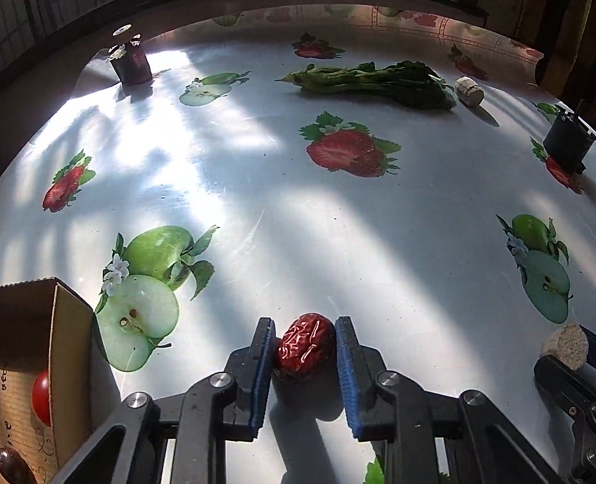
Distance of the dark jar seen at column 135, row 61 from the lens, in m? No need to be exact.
It's about 0.32 m away.
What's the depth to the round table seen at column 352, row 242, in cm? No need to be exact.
Around 16 cm.
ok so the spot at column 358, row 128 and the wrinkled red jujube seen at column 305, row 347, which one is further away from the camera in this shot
It would be the spot at column 358, row 128.
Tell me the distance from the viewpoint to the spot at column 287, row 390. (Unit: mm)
It's about 112 mm away.
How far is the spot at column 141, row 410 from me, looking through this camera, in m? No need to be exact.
About 0.06 m.
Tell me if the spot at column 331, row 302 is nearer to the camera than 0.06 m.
No.
